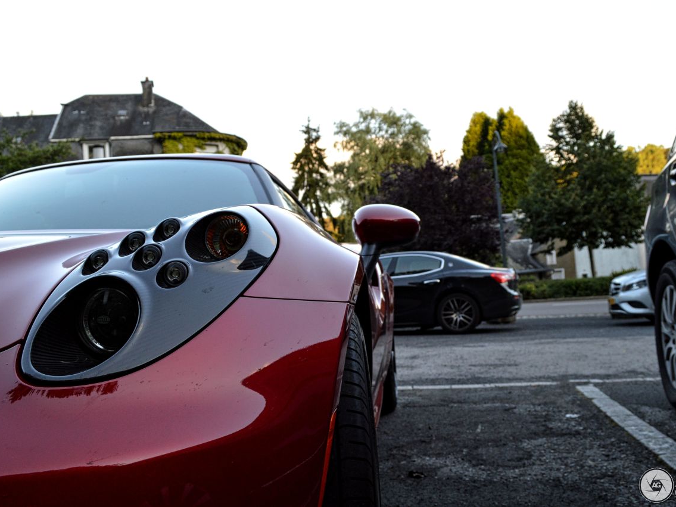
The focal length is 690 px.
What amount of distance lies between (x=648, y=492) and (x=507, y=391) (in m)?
2.18

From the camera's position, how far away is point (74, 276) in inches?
50.8

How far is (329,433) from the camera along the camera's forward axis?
1167 mm

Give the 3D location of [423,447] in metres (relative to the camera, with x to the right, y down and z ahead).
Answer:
(0.39, 0.89, 3.16)

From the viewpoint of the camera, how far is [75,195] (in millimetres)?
2488

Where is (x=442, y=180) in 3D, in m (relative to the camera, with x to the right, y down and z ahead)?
(4.72, -3.27, 31.02)

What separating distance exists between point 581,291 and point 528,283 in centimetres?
193

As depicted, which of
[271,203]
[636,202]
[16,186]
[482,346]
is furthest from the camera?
[636,202]

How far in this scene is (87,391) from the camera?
1073mm

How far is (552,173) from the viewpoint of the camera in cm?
3715

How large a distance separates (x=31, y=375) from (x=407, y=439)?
248 cm

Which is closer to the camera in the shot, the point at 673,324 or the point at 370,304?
the point at 370,304

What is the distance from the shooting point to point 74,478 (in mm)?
981

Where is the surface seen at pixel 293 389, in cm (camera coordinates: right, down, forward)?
(-7, 22, 113)

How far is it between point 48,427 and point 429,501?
5.39 ft

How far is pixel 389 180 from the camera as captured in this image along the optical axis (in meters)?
32.9

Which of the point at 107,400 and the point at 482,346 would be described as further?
the point at 482,346

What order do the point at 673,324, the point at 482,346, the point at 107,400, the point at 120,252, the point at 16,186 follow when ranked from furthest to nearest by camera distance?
the point at 482,346 → the point at 673,324 → the point at 16,186 → the point at 120,252 → the point at 107,400

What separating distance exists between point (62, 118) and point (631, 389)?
158 ft

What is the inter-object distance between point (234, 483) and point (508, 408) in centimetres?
317

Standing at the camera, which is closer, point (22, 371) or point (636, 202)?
point (22, 371)

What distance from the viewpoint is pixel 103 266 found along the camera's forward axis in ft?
4.21

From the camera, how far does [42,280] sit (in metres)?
1.33
